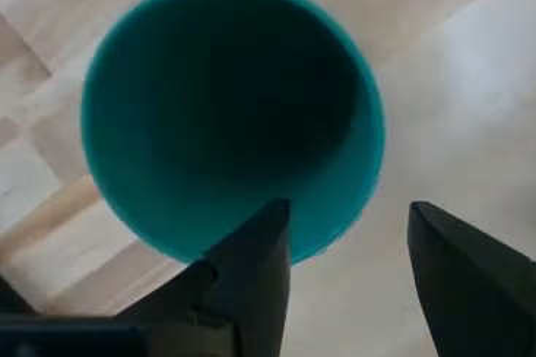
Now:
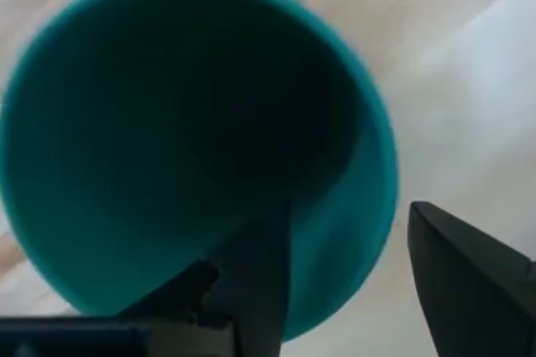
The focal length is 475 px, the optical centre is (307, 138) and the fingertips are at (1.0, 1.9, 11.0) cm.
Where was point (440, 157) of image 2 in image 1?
[425, 134]
